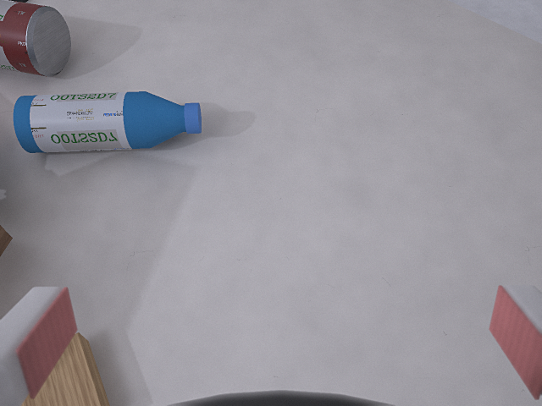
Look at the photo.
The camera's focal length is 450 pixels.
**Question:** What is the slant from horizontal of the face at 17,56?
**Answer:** About 80 degrees

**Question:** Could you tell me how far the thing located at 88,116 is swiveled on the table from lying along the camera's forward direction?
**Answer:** About 86 degrees

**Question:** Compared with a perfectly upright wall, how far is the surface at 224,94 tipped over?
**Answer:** About 90 degrees

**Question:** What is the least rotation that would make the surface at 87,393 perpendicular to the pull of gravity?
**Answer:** About 0 degrees

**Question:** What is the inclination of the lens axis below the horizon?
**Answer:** About 56 degrees

